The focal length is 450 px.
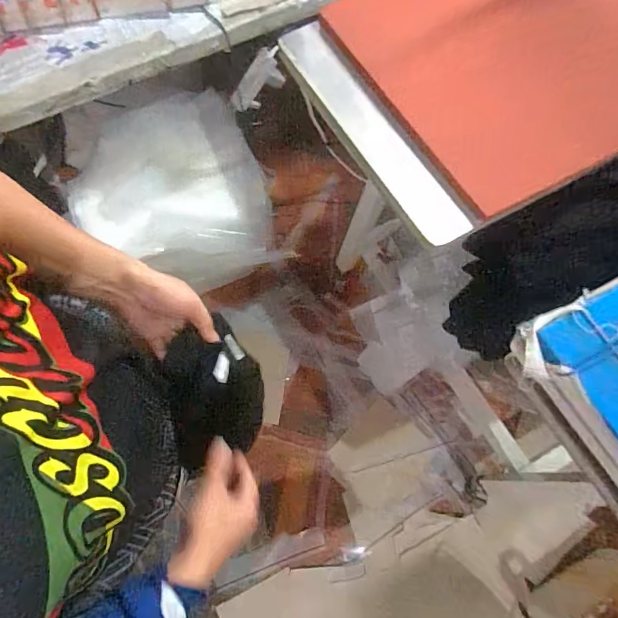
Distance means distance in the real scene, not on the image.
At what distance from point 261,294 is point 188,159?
0.50m

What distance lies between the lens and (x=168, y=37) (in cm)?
86.3

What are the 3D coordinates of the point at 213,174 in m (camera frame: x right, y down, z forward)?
(-0.299, -0.400, 1.322)

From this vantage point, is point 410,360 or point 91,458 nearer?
point 91,458

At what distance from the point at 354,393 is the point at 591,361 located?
3.339 feet

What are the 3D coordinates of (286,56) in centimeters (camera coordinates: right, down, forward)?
(-4.3, -38.0, 69.1)

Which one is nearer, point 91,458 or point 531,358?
point 91,458

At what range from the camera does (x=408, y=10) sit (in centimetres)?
94.8

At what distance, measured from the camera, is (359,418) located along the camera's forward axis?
1457mm

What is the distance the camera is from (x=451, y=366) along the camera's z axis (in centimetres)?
112.3

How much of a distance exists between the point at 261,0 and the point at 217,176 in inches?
19.74

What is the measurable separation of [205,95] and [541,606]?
160.7 cm

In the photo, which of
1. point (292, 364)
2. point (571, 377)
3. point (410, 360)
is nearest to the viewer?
point (571, 377)

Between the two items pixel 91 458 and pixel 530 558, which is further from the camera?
pixel 530 558

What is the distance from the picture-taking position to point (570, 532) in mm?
1384

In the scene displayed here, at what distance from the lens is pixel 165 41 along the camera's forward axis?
0.83m

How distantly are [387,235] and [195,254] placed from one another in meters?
0.55

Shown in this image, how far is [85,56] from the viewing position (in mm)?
821

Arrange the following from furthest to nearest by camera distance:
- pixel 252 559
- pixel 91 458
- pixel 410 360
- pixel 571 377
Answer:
pixel 252 559
pixel 410 360
pixel 571 377
pixel 91 458

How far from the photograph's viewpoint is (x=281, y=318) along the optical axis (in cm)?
153.1

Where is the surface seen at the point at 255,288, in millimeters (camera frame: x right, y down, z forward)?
(-203, -71, 1562)

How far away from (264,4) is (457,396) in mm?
1176

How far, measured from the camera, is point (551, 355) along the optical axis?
501 millimetres
